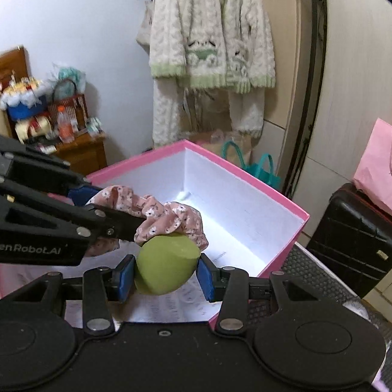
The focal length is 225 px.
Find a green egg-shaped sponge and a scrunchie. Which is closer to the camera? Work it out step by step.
Green egg-shaped sponge: at (166, 262), depth: about 12.6 cm
Scrunchie: at (162, 217), depth: about 14.7 cm
Depths: 12.6 < 14.7
Closer to the camera: green egg-shaped sponge
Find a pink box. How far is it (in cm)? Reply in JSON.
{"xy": [282, 201], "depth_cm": 22.2}
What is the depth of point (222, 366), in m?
0.04
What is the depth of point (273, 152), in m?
1.08
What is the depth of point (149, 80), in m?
1.28
